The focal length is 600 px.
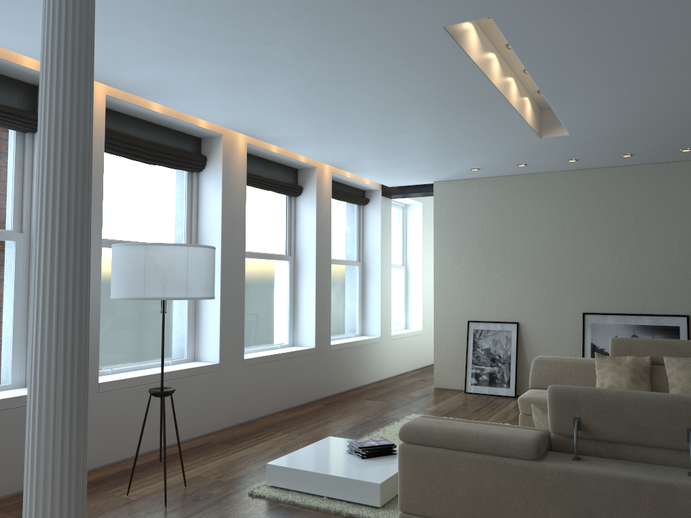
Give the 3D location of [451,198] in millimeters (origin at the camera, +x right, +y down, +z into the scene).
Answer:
(1528, -868, 8603)

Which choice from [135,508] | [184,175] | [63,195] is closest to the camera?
[63,195]

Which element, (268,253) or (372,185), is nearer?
(268,253)

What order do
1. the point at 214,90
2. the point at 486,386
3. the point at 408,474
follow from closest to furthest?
the point at 408,474 → the point at 214,90 → the point at 486,386

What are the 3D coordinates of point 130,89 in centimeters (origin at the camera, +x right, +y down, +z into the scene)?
(-169, -134, 472)

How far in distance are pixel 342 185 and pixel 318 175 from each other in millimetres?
1191

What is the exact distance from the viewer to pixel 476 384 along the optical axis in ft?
26.7

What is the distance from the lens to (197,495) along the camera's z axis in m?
4.15

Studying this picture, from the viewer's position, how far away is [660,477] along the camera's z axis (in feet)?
8.92

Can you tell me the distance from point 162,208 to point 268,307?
2.02 meters

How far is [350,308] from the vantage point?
9195mm

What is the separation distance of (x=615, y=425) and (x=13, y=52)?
4468mm

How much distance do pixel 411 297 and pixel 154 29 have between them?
26.5 ft

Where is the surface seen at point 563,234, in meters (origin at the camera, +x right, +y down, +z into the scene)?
(2.86, -0.32, 7.85)

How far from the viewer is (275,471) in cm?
424

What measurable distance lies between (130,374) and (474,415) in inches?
148

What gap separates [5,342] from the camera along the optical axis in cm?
444

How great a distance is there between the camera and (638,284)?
7.40 metres

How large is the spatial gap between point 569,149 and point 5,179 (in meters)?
5.54

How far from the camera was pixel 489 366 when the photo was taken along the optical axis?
812 centimetres

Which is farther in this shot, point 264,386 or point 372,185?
point 372,185

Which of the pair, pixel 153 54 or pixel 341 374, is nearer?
pixel 153 54

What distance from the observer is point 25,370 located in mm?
4570
